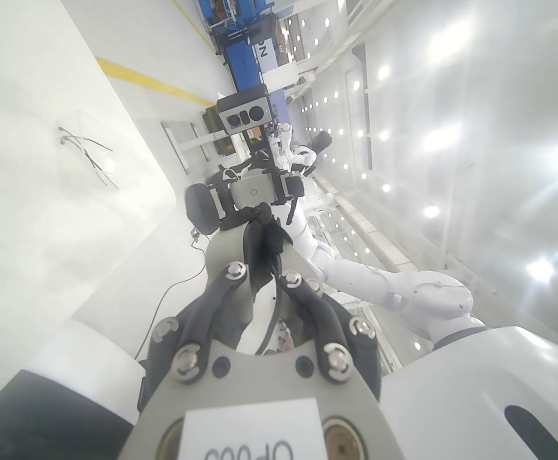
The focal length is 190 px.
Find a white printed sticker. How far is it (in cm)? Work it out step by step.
Pixel: (248, 428)
Edges: (182, 428), (321, 428)
Size in the image = 321 − 182 = 139 px
Physical size ≈ 3.3 cm
Depth = focal length × physical size / size in the image = 190 × 3.3 / 139 = 4.5 cm
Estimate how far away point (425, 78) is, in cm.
341.4
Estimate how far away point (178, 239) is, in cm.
159.5
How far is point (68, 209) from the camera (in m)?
0.276
